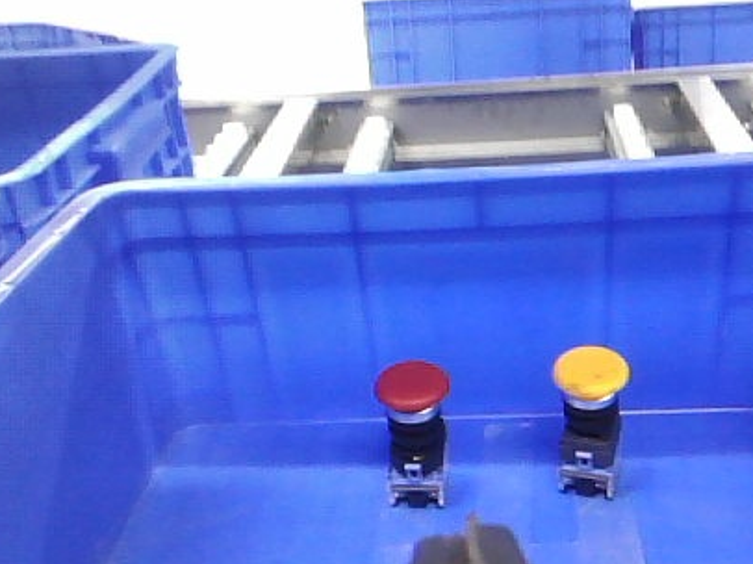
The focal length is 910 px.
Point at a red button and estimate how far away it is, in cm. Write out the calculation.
Position in the image: (414, 384)
Edges: (375, 386), (449, 386)
Size in the image = 449 - 375 = 74 px
Physical size ≈ 3.7 cm
Depth = focal length × physical size / size in the image = 910 × 3.7 / 74 = 45.5 cm
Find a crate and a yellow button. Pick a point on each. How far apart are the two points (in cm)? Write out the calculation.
Crate: pixel (542, 32), depth ≈ 131.9 cm
Yellow button: pixel (588, 371), depth ≈ 45.2 cm
Gap across the image ≈ 47.5 cm
Depth gap = 131.9 - 45.2 = 86.7 cm
Distance = √(gap across the image² + depth gap²) = √(47.5² + 86.7²) = 98.9 cm
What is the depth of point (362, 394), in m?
0.541
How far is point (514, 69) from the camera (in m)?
1.340
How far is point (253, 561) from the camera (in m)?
0.458
